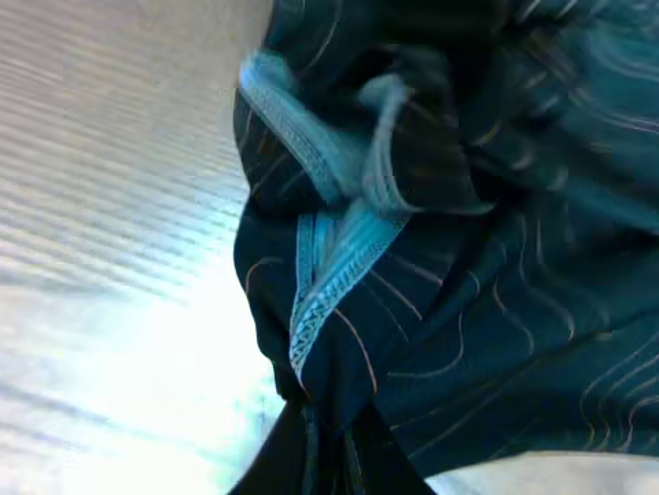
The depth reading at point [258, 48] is 183mm.
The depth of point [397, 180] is 171mm.
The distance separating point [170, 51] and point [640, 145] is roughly 205mm.
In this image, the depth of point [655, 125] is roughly 191mm.
